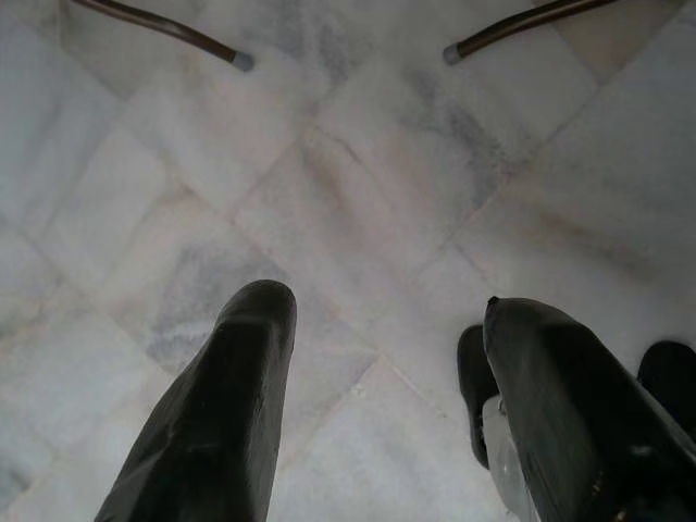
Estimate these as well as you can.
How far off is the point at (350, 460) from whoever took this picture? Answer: Approximately 64.6 centimetres.
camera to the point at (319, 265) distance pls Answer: Approximately 66.5 centimetres.
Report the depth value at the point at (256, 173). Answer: Approximately 68.6 centimetres.
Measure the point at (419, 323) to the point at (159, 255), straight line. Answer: Approximately 42.2 centimetres.
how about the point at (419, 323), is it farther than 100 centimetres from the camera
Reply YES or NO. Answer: NO.
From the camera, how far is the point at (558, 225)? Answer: Approximately 61.9 centimetres.
